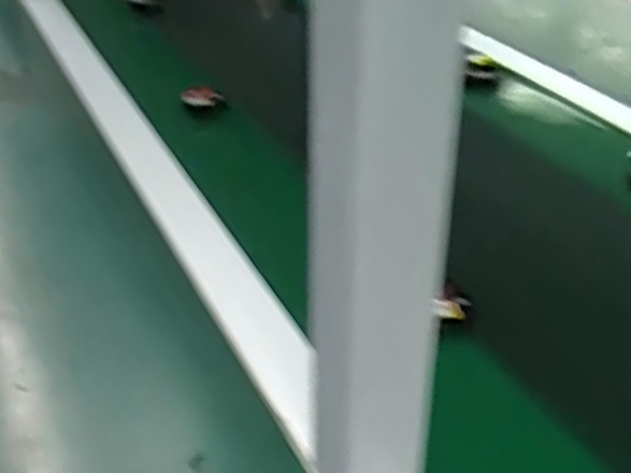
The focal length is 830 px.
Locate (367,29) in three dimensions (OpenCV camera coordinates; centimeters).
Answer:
(1.7, -6.7, 26.9)

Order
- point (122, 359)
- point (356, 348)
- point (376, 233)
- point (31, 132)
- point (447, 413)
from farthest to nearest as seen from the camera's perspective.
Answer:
point (31, 132)
point (122, 359)
point (447, 413)
point (356, 348)
point (376, 233)

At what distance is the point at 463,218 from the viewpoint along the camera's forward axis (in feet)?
1.99

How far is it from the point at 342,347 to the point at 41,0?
82.3 cm

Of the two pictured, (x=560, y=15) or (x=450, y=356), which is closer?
(x=450, y=356)

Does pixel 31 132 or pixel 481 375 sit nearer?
pixel 481 375

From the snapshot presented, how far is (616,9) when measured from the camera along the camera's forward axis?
1018 mm

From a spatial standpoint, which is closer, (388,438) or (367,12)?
(367,12)

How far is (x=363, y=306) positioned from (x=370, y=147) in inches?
2.77

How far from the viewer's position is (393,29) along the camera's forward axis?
267mm

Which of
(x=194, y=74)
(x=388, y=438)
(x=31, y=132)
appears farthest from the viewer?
(x=194, y=74)

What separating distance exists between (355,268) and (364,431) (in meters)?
0.09

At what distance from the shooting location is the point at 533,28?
1075 mm

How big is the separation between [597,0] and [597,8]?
0.034ft

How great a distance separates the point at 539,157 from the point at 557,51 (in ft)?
1.62

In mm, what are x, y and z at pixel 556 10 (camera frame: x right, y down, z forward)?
(309, -290, 1060)

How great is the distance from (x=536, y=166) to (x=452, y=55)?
354mm

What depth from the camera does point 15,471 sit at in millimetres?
405

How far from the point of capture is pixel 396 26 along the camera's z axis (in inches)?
10.52

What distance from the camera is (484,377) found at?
478mm

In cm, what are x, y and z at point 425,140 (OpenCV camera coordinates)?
(3.9, -3.4, 29.1)

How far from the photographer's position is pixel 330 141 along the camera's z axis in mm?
308

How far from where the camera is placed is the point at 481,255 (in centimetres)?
62.8
